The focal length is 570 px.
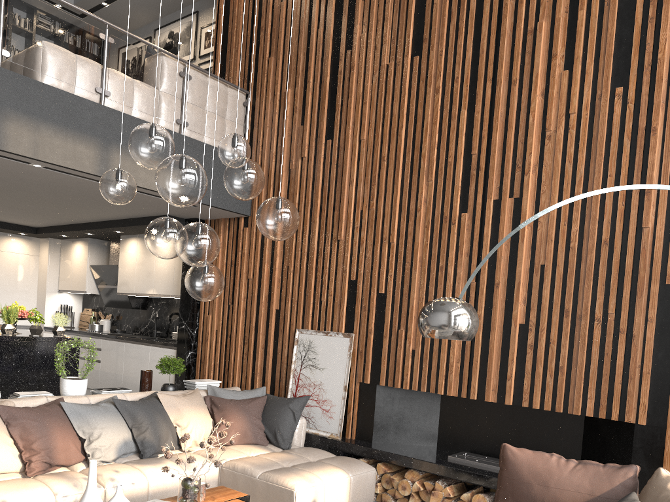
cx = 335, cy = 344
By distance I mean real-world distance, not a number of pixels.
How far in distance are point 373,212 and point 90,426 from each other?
9.91 ft

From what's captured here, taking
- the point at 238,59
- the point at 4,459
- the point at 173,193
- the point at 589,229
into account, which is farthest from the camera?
the point at 238,59

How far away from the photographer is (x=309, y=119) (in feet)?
19.0

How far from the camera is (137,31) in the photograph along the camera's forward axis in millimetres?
8638

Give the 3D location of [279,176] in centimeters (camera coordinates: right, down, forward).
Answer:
(-59, -177, 605)

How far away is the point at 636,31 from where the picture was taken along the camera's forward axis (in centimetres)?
395

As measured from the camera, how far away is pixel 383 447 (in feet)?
16.8

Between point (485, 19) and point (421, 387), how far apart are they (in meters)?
3.06

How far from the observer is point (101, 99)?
4.96 meters

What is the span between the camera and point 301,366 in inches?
225

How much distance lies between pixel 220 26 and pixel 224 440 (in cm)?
484

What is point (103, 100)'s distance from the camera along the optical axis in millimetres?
4964

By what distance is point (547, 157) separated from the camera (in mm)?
4311

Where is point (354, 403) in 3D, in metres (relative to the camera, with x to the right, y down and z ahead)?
(0.19, 0.56, 5.38)

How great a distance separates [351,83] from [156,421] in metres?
3.58

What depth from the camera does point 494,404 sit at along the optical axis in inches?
197

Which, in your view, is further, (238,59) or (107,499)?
(238,59)

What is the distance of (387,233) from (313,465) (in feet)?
7.11

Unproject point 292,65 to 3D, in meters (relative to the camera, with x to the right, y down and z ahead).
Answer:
(-0.44, -2.90, 5.96)

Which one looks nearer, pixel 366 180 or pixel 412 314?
pixel 412 314

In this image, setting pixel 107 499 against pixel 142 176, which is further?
pixel 142 176

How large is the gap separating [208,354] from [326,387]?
1851mm

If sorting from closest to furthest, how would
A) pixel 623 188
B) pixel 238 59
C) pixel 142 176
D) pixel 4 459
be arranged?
pixel 623 188 → pixel 4 459 → pixel 142 176 → pixel 238 59
